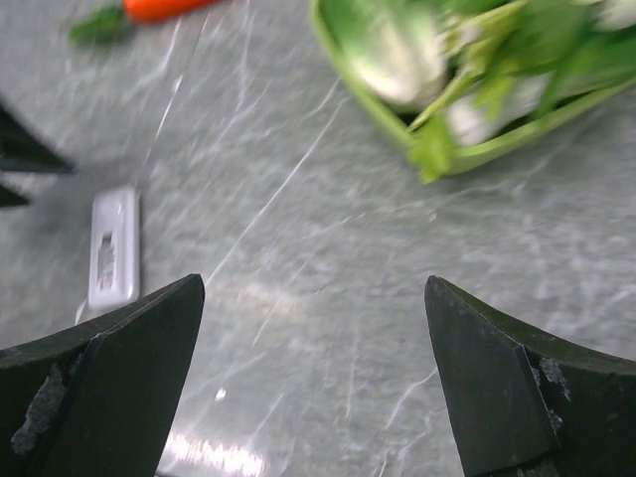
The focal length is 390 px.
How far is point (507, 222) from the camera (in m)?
0.385
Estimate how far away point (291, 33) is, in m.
0.513
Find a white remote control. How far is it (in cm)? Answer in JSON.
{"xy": [113, 285], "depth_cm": 38.5}
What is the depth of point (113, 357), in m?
0.088
